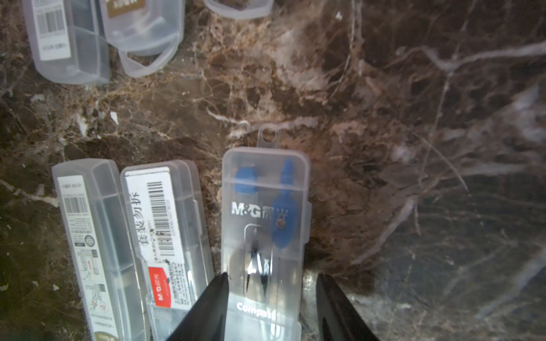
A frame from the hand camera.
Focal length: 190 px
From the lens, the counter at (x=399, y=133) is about 8.4 cm away.
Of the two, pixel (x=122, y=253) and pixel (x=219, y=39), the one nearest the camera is pixel (x=219, y=39).
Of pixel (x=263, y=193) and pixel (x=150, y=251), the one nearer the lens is pixel (x=263, y=193).
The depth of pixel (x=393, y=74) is 8.2 cm.
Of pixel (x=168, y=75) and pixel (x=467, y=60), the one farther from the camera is pixel (x=168, y=75).
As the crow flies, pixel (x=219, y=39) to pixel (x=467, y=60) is 10.9 cm.
